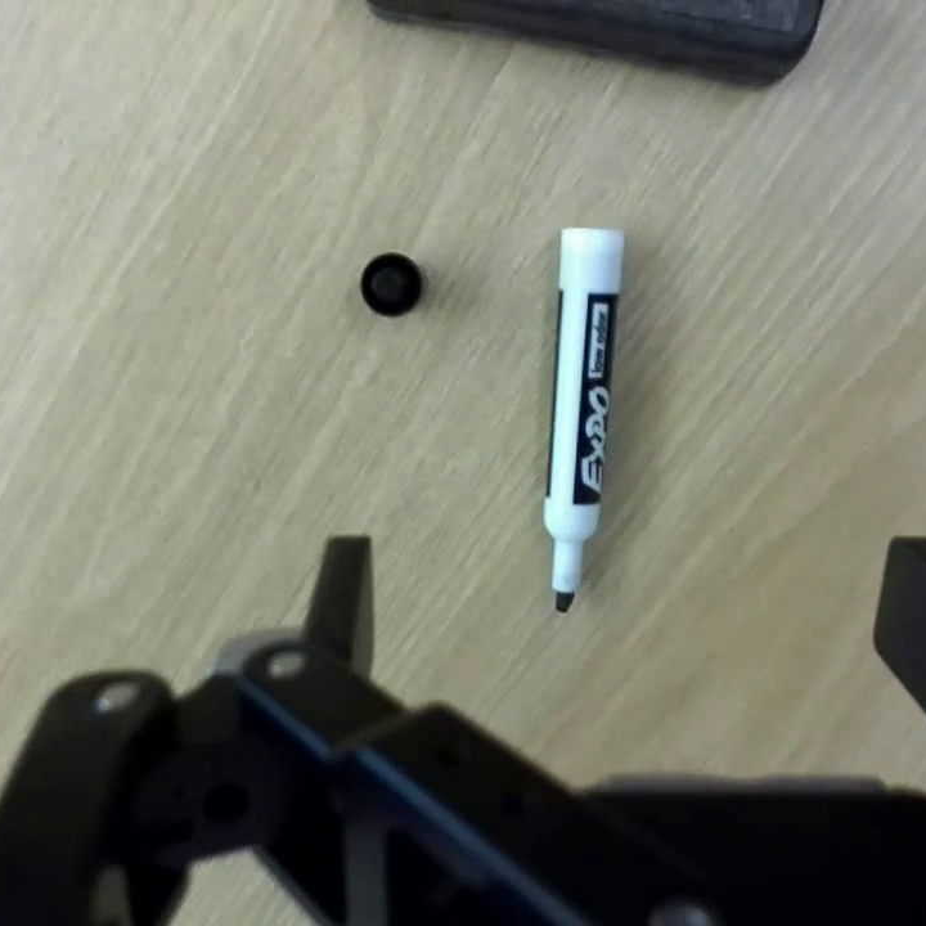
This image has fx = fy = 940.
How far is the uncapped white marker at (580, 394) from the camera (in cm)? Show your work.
Real size ≈ 12.2 cm
Edges: (564, 610), (593, 229)
Size in pixels = sqrt((593 - 564)^2 + (610 - 229)^2) = 382 px
Depth = focal length * real size / size in pixels = 940 * 12.2 / 382 = 30.0 cm
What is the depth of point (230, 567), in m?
0.34
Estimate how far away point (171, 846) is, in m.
0.11
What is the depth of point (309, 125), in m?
0.30
